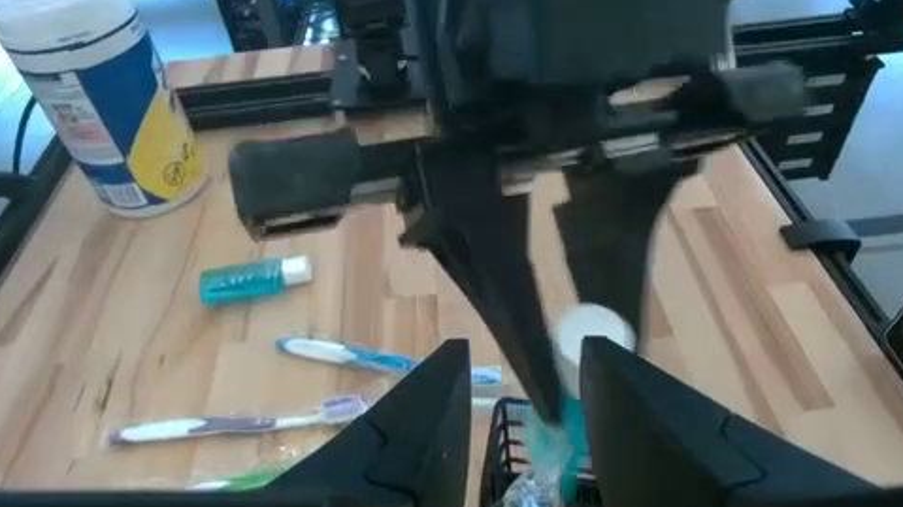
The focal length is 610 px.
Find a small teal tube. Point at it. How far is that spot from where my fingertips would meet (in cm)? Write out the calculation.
Where the fingertips would meet: at (531, 353), depth ≈ 11.0 cm
Small teal tube: at (255, 279), depth ≈ 50.9 cm
Forward = object depth - fingertip depth = 50.9 - 11.0 = 39.9 cm
Right of the fingertips ≈ -19.3 cm
Down from the fingertips ≈ 0.8 cm
Distance = √(forward² + right² + down²) = √(39.9² + (-19.3)² + 0.8²) = 44.3 cm
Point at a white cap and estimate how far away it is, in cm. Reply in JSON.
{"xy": [296, 268], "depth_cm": 51.5}
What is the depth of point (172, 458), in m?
0.415
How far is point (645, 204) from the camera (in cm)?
19.0
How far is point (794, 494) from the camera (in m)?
0.055
